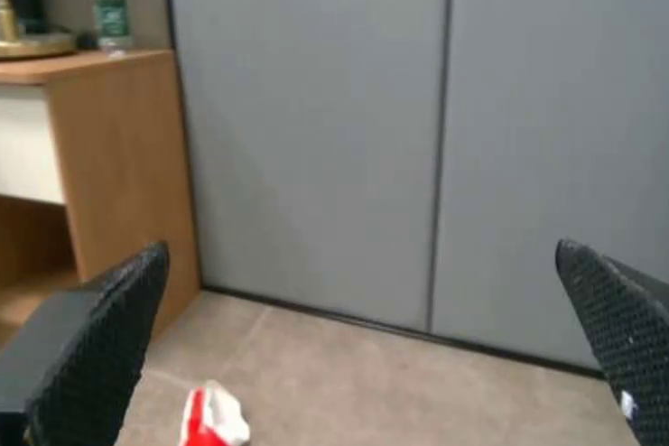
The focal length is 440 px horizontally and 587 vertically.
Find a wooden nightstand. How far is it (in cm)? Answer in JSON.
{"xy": [41, 149], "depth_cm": 72.1}
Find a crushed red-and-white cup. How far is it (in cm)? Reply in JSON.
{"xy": [209, 435], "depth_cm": 70.1}
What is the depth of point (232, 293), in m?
1.097
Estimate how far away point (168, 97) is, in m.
0.941
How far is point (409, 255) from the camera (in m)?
0.896
